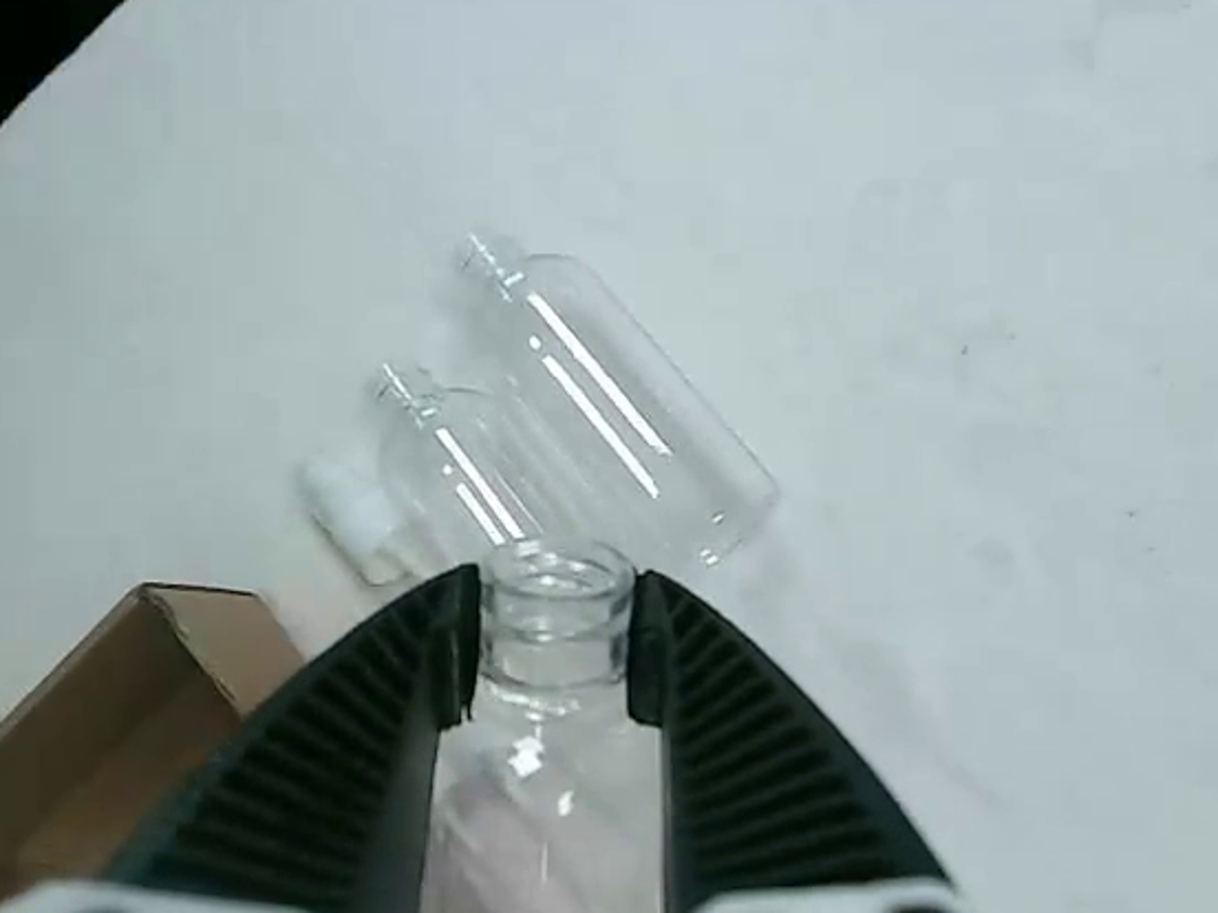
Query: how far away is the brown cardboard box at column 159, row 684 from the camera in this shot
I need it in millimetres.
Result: The depth is 329 millimetres.
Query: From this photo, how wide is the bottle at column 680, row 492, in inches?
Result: It measures about 1.9 inches.
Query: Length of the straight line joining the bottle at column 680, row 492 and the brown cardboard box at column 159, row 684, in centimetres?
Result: That's roughly 18.3 centimetres.
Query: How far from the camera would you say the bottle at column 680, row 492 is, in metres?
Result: Close to 0.292 metres.
